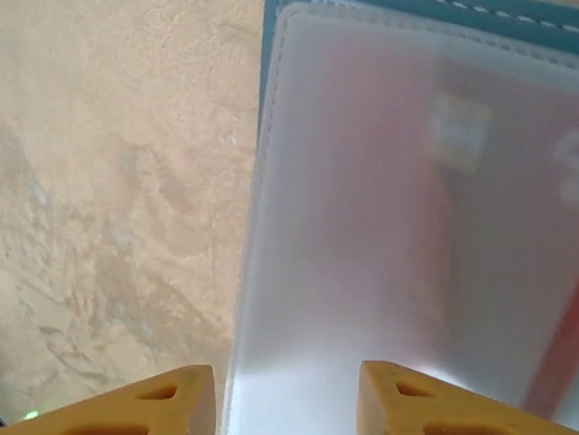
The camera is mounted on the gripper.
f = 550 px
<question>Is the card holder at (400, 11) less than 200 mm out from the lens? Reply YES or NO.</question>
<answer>YES</answer>
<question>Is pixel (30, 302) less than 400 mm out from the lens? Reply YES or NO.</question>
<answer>YES</answer>
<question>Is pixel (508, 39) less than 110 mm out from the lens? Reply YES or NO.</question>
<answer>YES</answer>
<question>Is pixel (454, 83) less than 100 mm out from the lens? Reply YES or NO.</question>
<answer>YES</answer>
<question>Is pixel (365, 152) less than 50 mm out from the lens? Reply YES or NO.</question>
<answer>NO</answer>
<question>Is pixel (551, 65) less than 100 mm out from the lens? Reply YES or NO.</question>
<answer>YES</answer>
